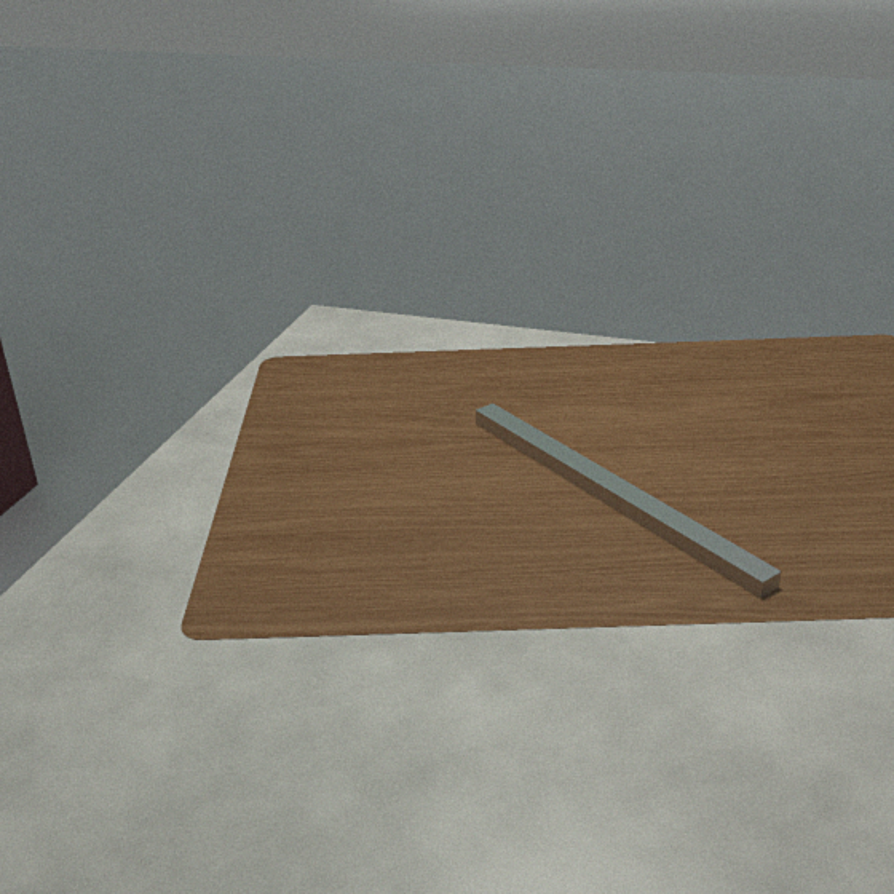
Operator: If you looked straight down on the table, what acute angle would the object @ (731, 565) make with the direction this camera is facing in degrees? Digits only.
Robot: 35
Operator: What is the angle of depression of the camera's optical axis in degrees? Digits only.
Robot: 31
